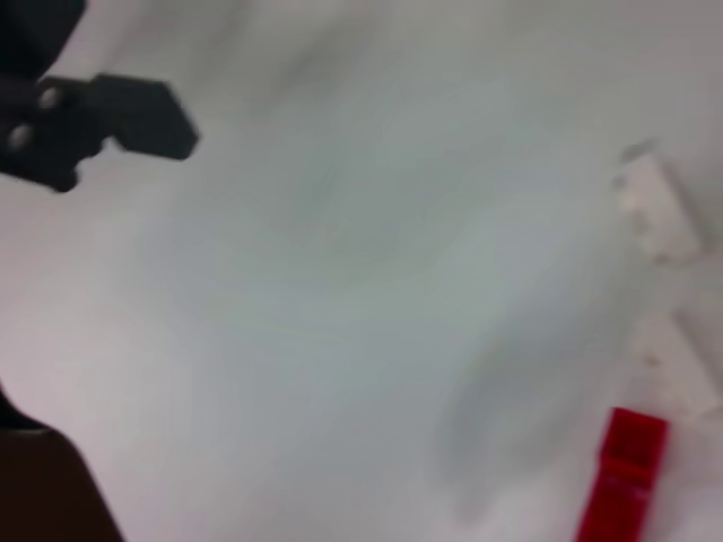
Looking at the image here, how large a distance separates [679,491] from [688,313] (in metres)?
0.05

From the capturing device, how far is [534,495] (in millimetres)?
214

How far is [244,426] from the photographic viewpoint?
267mm

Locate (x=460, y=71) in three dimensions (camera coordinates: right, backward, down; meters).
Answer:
(0.034, -0.253, -0.075)

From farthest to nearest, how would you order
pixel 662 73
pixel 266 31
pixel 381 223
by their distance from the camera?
1. pixel 266 31
2. pixel 381 223
3. pixel 662 73

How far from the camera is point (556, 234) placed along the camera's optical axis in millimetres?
226

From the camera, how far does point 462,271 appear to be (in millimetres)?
239

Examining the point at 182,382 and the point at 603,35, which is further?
the point at 182,382

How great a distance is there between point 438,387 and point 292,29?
0.17 meters

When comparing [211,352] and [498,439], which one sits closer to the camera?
[498,439]

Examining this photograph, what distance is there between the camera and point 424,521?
0.749 ft

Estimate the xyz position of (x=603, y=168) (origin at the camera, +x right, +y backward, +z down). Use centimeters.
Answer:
(7.6, -22.3, -3.4)

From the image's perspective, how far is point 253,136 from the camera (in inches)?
11.58

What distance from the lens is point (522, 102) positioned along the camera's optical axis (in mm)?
240

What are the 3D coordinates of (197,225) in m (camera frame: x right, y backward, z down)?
(-0.075, -0.299, -0.021)

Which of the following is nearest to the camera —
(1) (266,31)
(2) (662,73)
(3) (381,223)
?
(2) (662,73)

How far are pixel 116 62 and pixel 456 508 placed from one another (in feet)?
0.87

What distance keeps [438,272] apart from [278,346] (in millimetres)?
71

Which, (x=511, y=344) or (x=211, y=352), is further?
(x=211, y=352)

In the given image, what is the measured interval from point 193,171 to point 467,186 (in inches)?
5.11

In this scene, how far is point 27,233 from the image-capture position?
0.35 metres

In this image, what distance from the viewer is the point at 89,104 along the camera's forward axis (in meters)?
0.15

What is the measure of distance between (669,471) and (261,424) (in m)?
0.14
